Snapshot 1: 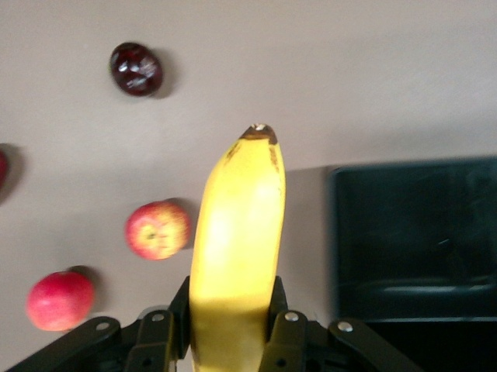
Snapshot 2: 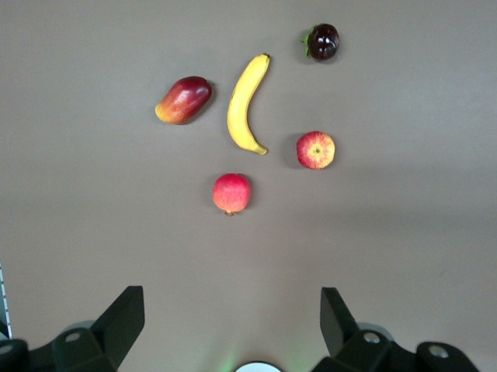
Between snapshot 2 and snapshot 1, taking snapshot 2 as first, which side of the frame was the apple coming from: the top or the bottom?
the top
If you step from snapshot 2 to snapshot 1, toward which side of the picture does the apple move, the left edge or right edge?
left edge
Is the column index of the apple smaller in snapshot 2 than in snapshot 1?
no
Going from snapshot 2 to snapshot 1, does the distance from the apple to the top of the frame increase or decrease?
increase
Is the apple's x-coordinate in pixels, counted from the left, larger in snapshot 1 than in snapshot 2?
no
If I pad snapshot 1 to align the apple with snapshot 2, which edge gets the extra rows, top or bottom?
bottom
